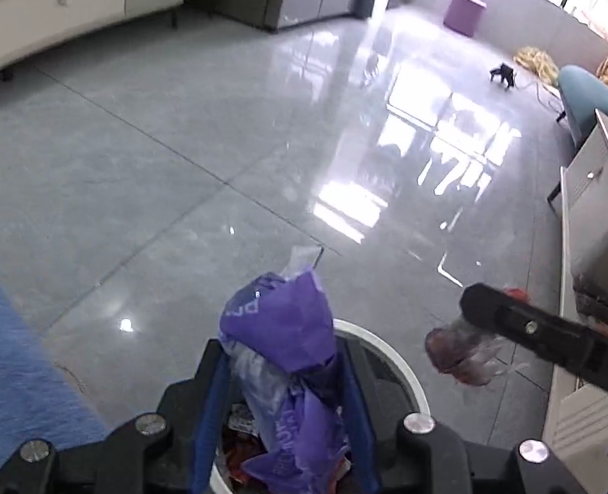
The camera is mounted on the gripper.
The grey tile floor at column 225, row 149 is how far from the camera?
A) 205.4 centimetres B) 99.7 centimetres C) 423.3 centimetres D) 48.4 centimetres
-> B
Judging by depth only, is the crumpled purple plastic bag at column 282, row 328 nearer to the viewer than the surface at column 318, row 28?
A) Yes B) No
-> A
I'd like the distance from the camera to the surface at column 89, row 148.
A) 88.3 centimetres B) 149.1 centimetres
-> A
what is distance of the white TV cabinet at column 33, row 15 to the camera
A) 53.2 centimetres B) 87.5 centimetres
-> B
